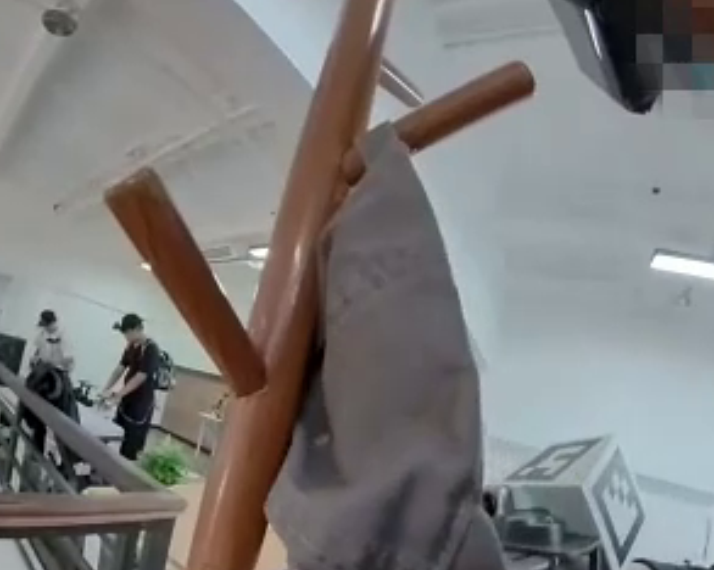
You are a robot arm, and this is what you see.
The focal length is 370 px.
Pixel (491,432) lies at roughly 12.3 feet from the camera.
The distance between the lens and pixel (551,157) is 9.3 feet.
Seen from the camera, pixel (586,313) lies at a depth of 12.6 feet.
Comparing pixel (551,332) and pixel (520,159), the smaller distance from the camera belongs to pixel (520,159).
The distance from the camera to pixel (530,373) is 12.6 feet.
